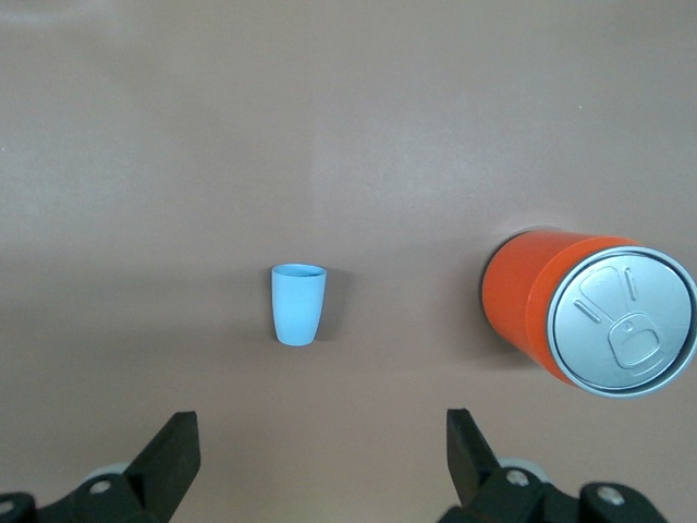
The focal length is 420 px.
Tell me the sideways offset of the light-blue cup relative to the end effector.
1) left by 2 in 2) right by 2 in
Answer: 1
